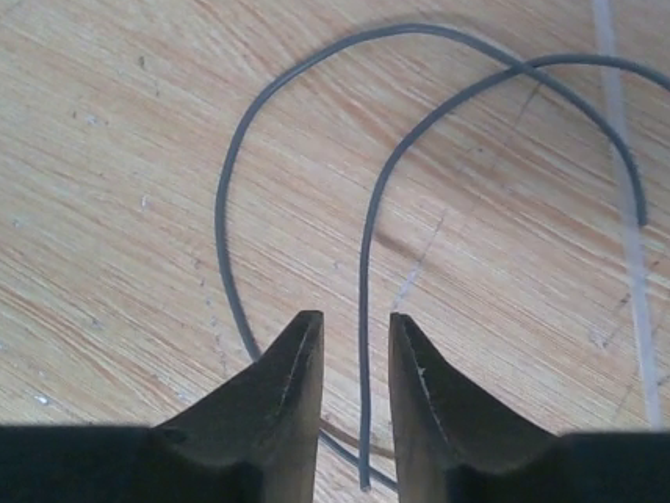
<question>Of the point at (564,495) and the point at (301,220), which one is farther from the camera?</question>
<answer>the point at (301,220)</answer>
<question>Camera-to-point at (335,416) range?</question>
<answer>around 0.211 m</answer>
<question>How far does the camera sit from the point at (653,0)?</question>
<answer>around 0.168 m</answer>
